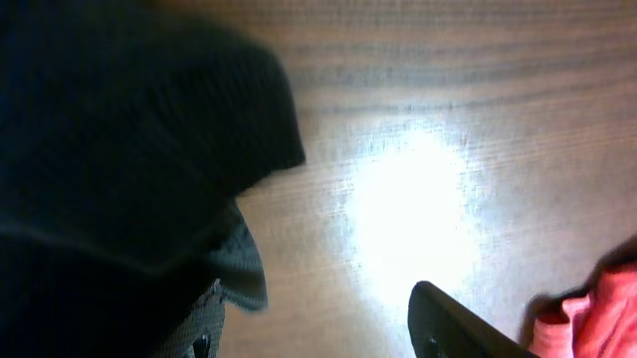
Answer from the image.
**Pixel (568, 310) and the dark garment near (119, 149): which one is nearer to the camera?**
the dark garment near (119, 149)

